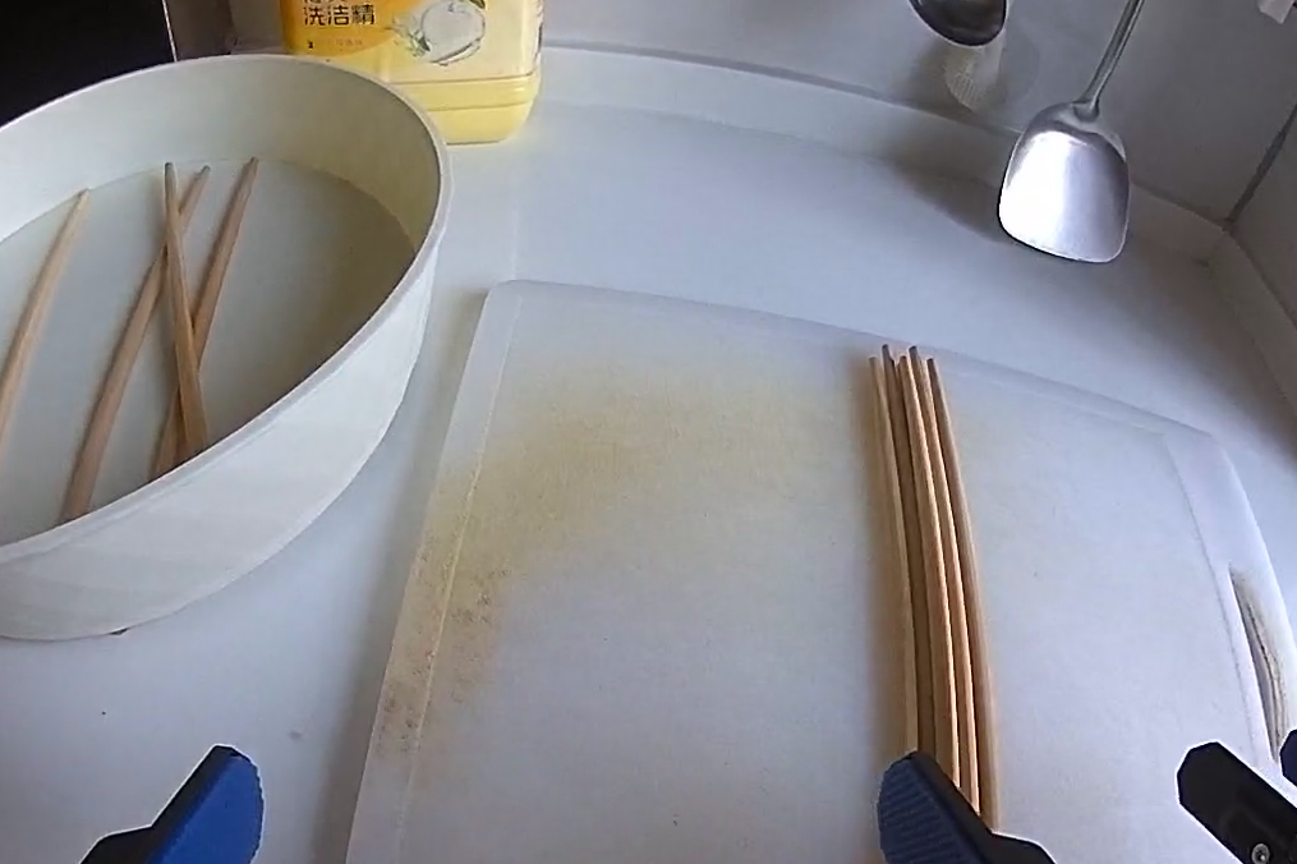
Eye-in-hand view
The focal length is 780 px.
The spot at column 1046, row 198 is 0.03 meters above the counter.
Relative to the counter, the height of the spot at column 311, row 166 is 0.03 meters.
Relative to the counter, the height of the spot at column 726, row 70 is 0.04 meters.
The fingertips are 0.09 meters off the counter.
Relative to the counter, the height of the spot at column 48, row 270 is 0.03 meters.
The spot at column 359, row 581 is 0.00 meters above the counter.
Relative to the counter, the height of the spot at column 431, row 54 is 0.07 meters.
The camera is 0.22 meters above the counter.
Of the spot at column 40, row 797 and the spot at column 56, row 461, the spot at column 56, row 461 is higher.
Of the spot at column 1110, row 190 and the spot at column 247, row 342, the spot at column 247, row 342 is lower.
